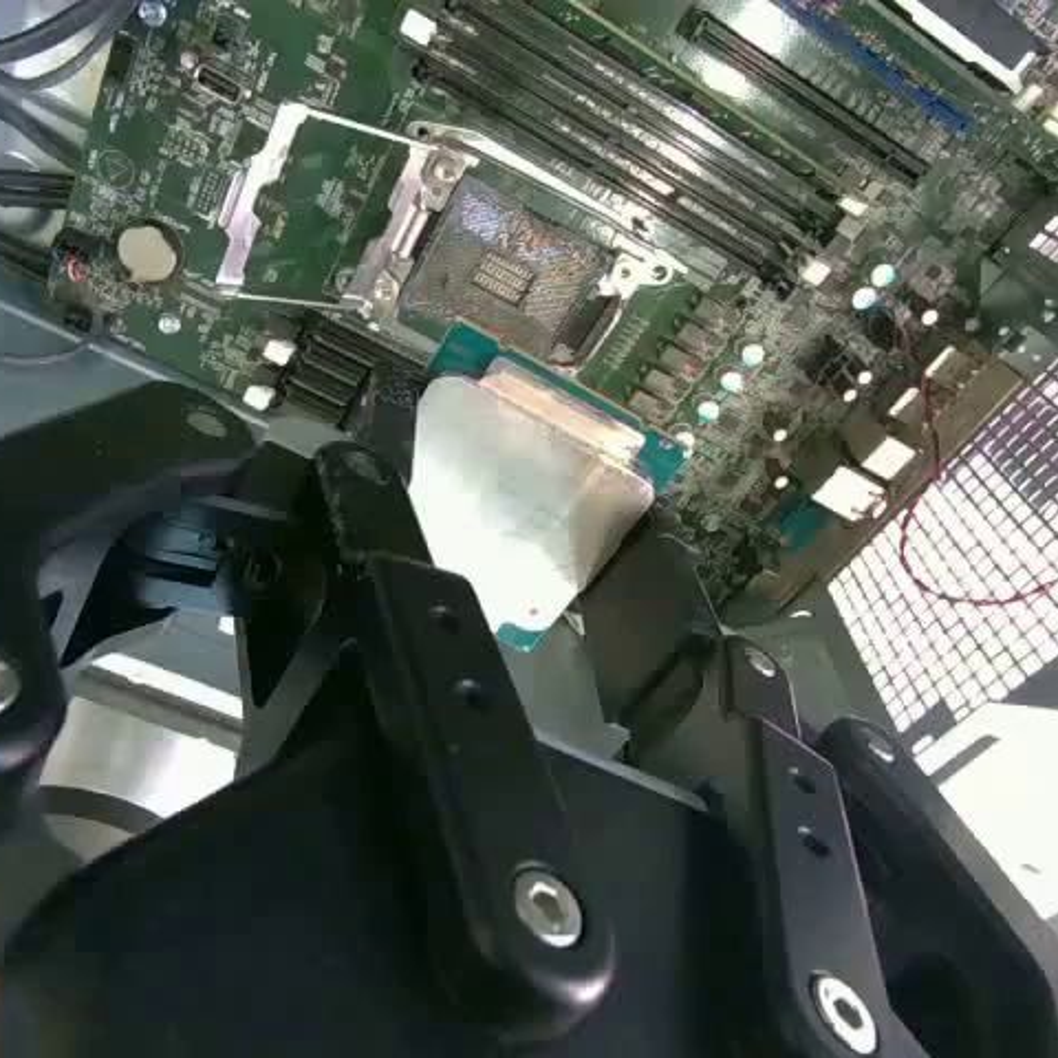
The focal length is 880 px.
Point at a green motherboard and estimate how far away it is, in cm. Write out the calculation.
Position in the image: (730, 210)
Edges: (58, 300), (979, 300)
Apparent size = 979 − 58 = 921 px
Physical size ≈ 33.0 cm
Depth = focal length × physical size / apparent size = 880 × 33.0 / 921 = 31.5 cm
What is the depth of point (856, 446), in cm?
32.3
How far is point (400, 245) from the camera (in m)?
0.294
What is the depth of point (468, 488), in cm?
14.4
